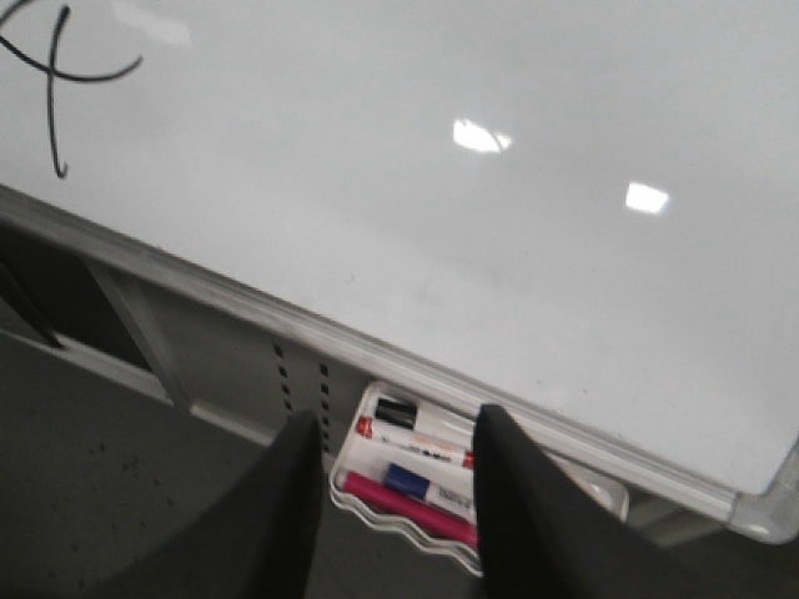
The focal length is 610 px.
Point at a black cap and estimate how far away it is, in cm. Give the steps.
Position in the image: (401, 414)
Opposite edges: (376, 408), (414, 417)
Apparent size = √((414 − 376)² + (417 − 408)²) = 39 px
Actual size ≈ 3.0 cm
Distance = focal length × actual size / apparent size = 610 × 3.0 / 39 = 46.9 cm
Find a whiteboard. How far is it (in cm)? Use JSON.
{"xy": [408, 169], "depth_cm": 28.9}
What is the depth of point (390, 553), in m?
1.08
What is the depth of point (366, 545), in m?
1.08
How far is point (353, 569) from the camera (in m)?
1.06
